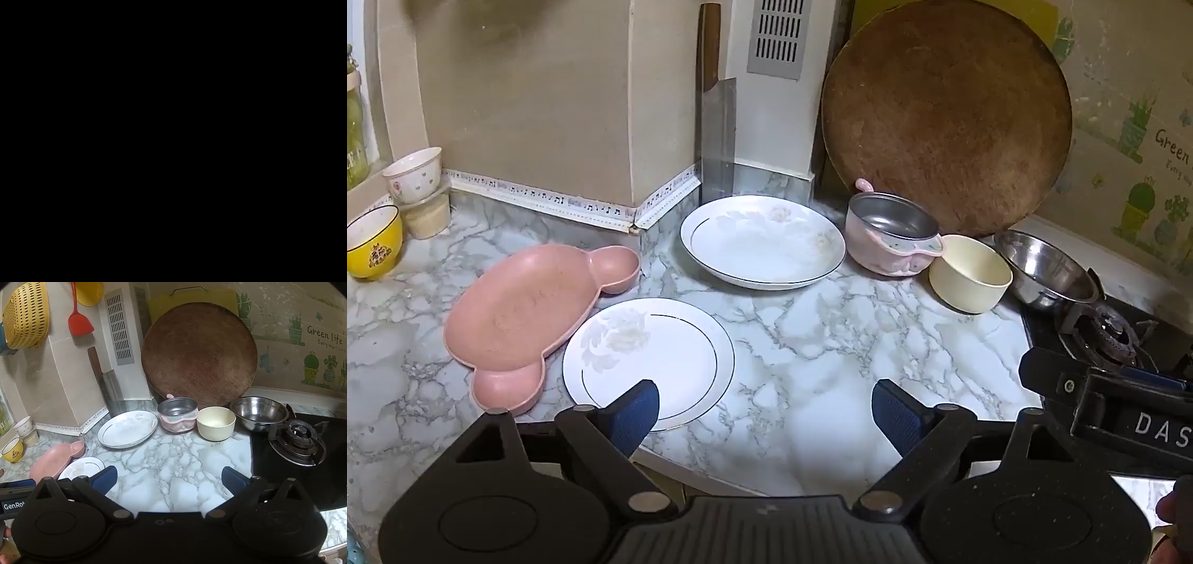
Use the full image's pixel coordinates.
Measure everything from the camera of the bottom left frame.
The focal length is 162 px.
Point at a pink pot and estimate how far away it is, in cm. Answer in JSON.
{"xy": [178, 416], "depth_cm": 44.4}
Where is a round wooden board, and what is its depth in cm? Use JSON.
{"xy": [199, 356], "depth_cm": 46.5}
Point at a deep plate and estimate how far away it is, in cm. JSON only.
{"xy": [128, 429], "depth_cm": 55.8}
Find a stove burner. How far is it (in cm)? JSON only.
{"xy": [297, 440], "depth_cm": 32.3}
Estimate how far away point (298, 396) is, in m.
0.52
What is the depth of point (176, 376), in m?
0.53
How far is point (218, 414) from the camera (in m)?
0.49
